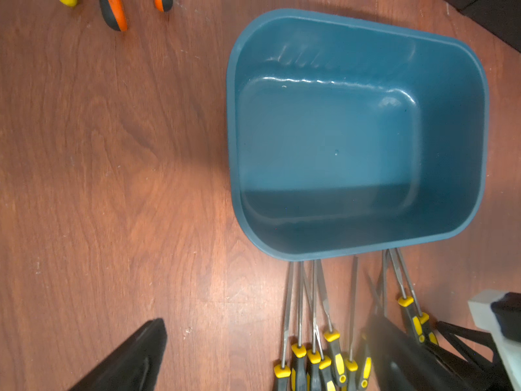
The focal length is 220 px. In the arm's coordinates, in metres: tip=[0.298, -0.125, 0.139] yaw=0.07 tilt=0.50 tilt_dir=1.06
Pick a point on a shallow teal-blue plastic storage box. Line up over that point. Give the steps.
Shallow teal-blue plastic storage box: at (358, 101)
Spot straight below the gripper: (231, 245)
Gap right in the image ≈ 0.139 m
Gap up in the image ≈ 0.143 m
Image right, in the arm's axes = (cos(yaw), sin(yaw)) = (cos(0.07), sin(0.07)) = (0.998, 0.070)
Image up, in the arm's axes = (-sin(yaw), cos(yaw)) = (-0.070, 0.998)
Move = gap right · image right + gap up · image up = 0.139 · (0.998, 0.070) + 0.143 · (-0.070, 0.998) = (0.129, 0.152) m
Target = tip + move = (0.298, -0.125) + (0.129, 0.152) = (0.427, 0.027) m
Length of the move = √(0.129² + 0.152²) = 0.199 m
Lined up already (within 0.02 m)? 0.199 ≥ 0.02, so no
